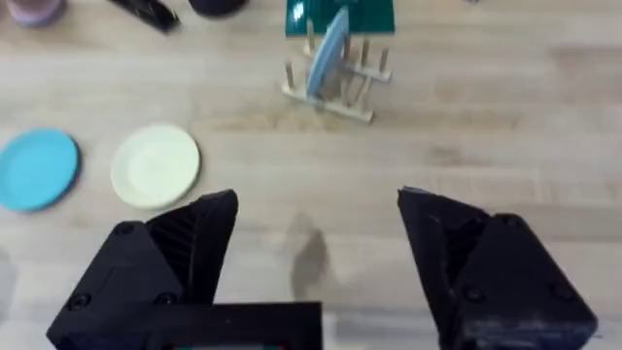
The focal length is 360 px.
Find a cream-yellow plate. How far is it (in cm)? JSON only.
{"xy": [156, 164], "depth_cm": 46.1}
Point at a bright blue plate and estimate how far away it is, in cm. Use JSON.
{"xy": [38, 168], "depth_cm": 46.7}
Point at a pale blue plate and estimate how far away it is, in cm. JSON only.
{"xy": [328, 52], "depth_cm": 38.7}
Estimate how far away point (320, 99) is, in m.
0.469
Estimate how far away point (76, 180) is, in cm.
46.5
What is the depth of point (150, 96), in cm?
50.2
